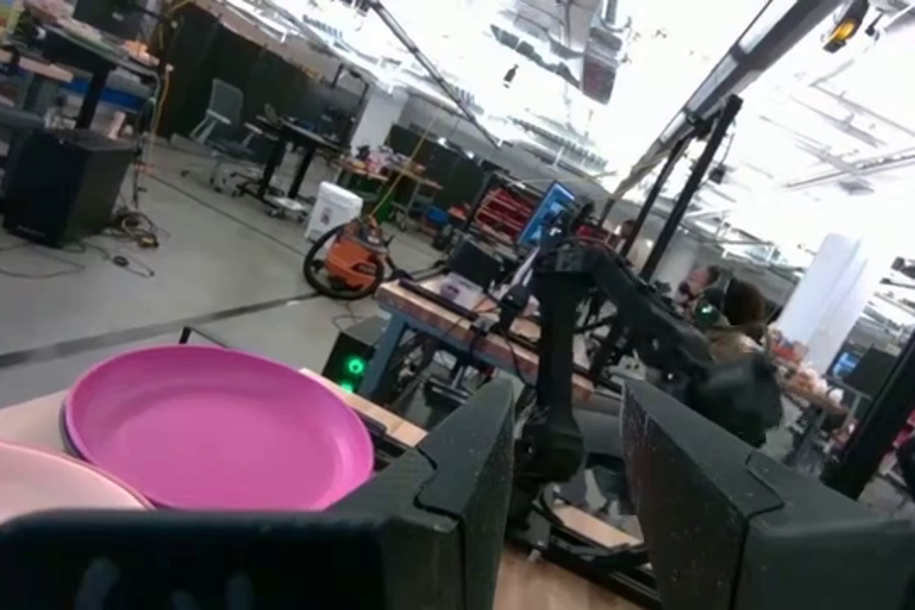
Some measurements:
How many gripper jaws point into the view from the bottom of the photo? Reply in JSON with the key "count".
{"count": 2}
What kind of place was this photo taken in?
It was taken in a large indoor workshop or robotics lab with a grey floor.
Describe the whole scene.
Dark gripper jaws fill the bottom of a tilted view, with round dishes at the lower left and a black robot arm just beyond. Behind them is a busy open workspace with workbenches, office chairs, cables and an orange and black machine on the floor. Bright lights and exposed ductwork cover the ceiling.
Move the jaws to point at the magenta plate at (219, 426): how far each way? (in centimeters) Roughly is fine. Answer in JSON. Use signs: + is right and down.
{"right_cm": -24, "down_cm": 16}
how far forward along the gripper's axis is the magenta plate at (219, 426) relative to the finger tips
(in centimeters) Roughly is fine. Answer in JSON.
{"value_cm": 25}
